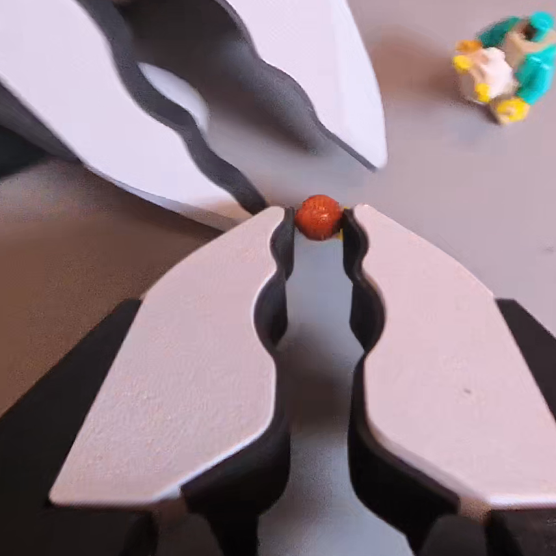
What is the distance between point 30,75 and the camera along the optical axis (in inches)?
4.94

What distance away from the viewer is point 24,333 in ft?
0.686

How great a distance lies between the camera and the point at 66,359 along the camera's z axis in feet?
0.285

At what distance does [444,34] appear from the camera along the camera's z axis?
0.491ft

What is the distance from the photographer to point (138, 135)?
0.434 feet

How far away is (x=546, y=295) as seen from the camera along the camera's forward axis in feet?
0.457

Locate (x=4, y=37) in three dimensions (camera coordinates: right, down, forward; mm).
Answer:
(-61, -55, 121)

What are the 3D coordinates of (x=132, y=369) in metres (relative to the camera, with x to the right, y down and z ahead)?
(-0.022, 0.014, 0.084)

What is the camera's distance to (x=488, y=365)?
0.080m

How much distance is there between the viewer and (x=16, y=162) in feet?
0.667

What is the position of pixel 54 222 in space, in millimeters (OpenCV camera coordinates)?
(-83, -22, 204)

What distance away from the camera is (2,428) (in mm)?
77
